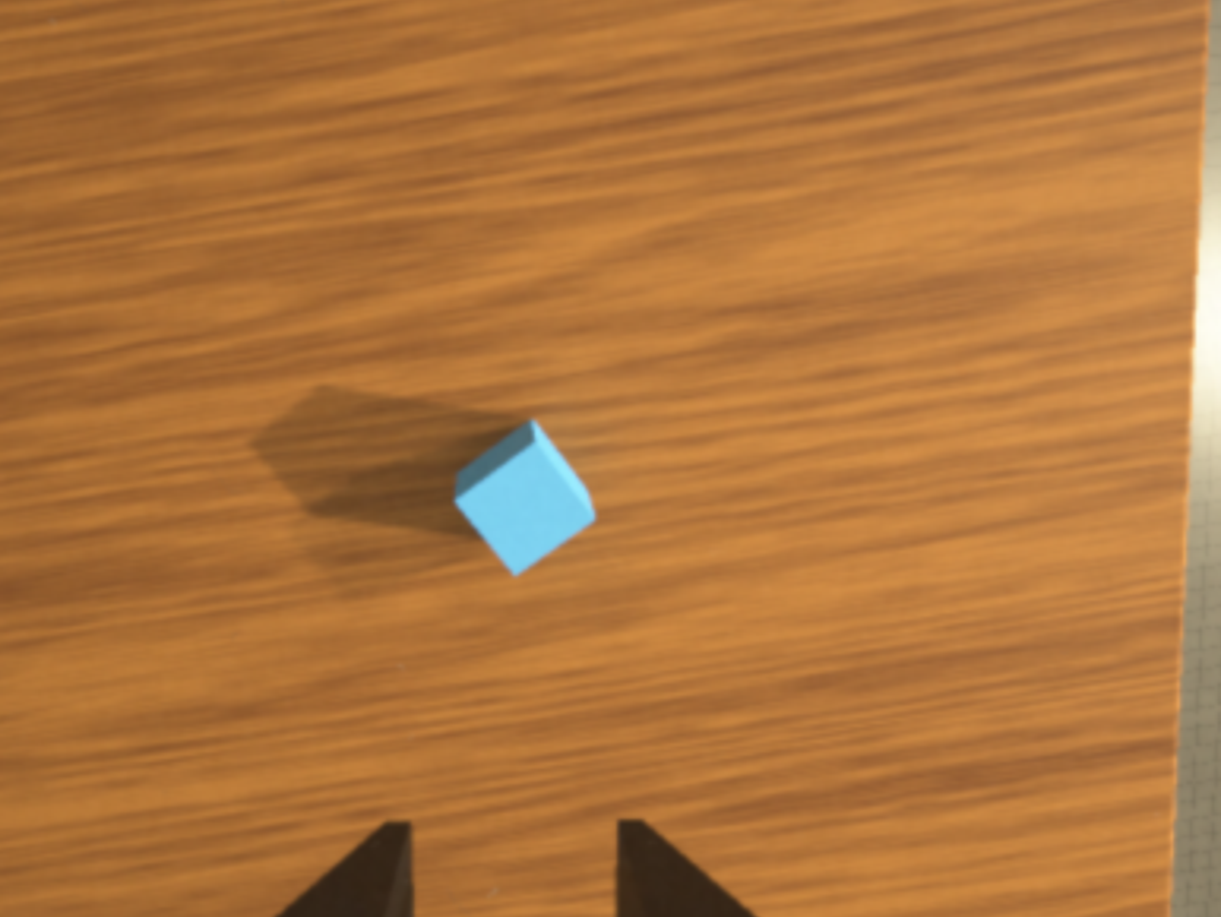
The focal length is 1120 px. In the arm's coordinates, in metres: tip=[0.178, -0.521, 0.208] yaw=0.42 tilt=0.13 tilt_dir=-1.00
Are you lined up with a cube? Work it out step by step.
Cube: at (523, 498)
Spot straight below the gripper: (497, 417)
Offset right in the image ≈ 0.005 m
Offset up in the image ≈ -0.013 m
Image right, in the arm's axes = (cos(yaw), sin(yaw)) = (cos(0.42), sin(0.42)) = (0.913, 0.408)
Image up, in the arm's axes = (-sin(yaw), cos(yaw)) = (-0.408, 0.913)
Move = offset right * image right + offset up * image up = 0.005 * (0.913, 0.408) + (-0.013) * (-0.408, 0.913) = (0.010, -0.010) m
Target = tip + move = (0.178, -0.521) + (0.010, -0.010) = (0.188, -0.531) m
Length of the move = sqrt(0.010^2 + (-0.010)^2) = 0.014 m
Lined up (within 0.02 m)? 0.014 < 0.02, so yes
